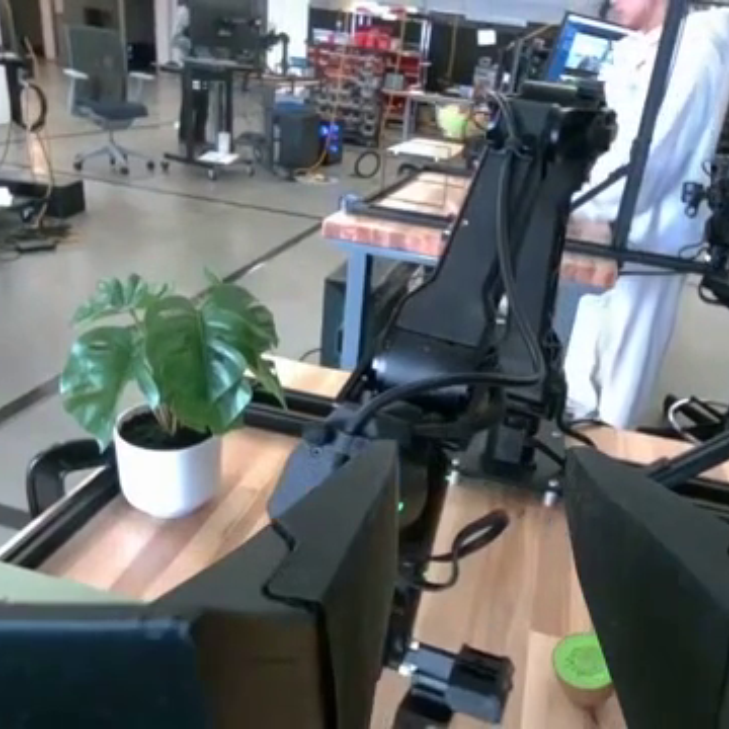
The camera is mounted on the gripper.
Question: if the hand moves 16 cm straight ahead, does it still fall short of the potted plant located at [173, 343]
Reply YES or NO.
Answer: YES

Question: In order to align with the potted plant, should the arm translate left or right?
Answer: left

